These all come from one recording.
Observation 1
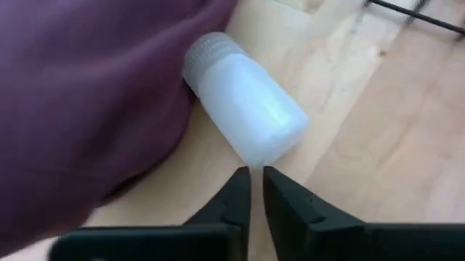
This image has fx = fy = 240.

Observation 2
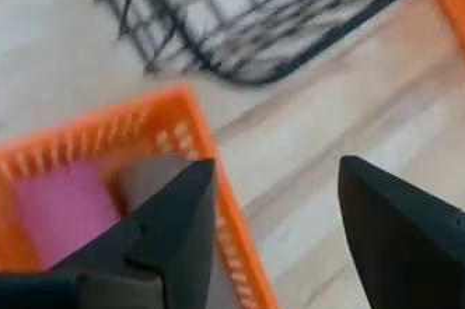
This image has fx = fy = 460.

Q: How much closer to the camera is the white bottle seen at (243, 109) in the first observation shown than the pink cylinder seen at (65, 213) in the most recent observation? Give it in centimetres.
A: 9.7 centimeters
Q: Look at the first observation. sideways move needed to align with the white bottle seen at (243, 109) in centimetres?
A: Left: 0.6 centimeters
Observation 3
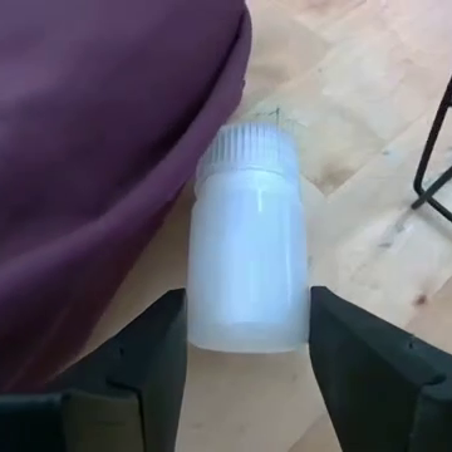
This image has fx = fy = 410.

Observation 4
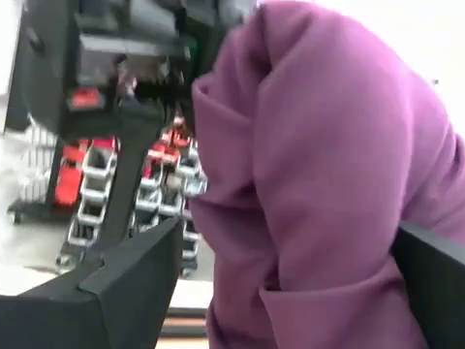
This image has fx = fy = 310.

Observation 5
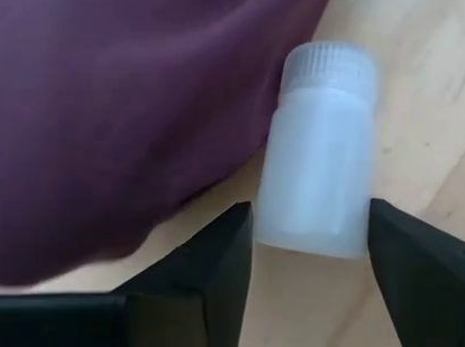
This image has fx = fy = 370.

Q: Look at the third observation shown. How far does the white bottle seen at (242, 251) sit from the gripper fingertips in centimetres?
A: 1.5 centimeters
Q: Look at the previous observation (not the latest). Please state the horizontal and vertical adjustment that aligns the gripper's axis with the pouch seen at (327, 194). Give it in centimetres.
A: Right: 0.9 centimeters, up: 2.3 centimeters
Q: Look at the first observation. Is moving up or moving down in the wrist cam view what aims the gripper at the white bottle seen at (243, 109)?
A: Up
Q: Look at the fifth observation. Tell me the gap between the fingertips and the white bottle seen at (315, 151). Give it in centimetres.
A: 1.9 centimeters
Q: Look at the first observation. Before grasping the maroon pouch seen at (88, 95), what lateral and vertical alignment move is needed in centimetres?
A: Left: 5.6 centimeters, up: 4.1 centimeters
